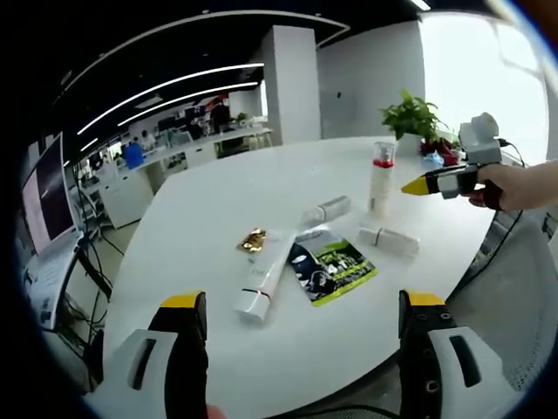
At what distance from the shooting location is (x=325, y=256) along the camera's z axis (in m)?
0.310

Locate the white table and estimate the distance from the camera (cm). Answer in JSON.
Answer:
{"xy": [218, 201], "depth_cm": 53.8}

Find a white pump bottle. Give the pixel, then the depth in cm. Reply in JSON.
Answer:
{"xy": [380, 179], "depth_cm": 35.2}

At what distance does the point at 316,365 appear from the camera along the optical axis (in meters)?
0.161

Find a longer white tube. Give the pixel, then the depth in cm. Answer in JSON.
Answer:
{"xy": [264, 279], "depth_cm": 24.6}

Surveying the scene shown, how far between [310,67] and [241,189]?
2.787 m

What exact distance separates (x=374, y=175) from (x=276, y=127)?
8.933 ft

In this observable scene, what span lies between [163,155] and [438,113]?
3.663 meters

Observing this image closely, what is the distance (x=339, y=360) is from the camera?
0.163m

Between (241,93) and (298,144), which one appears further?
(241,93)

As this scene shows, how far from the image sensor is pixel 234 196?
1.806ft

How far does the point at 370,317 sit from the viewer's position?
0.207 meters

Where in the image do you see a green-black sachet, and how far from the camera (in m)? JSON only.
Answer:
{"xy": [334, 265], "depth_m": 0.290}

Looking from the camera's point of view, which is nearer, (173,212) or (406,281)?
(406,281)

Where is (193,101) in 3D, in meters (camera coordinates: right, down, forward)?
(-3.215, -3.510, 4.269)

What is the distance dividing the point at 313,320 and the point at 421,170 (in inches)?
30.24

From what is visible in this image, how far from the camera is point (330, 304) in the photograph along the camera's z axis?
23.4 cm

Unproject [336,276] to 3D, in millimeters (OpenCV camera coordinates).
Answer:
(62, 95, 272)

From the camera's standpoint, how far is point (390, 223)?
37.6cm

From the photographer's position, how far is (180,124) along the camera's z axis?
13.153ft

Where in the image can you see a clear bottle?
[325, 209]

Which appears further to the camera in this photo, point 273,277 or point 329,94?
point 329,94
